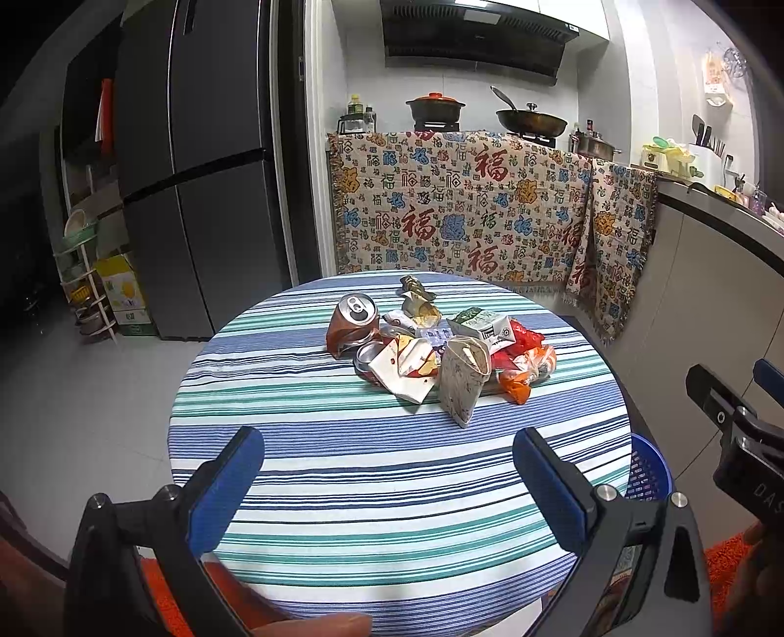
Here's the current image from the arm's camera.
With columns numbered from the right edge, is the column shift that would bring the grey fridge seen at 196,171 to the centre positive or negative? negative
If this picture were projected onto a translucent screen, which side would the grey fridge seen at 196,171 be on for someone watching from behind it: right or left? right
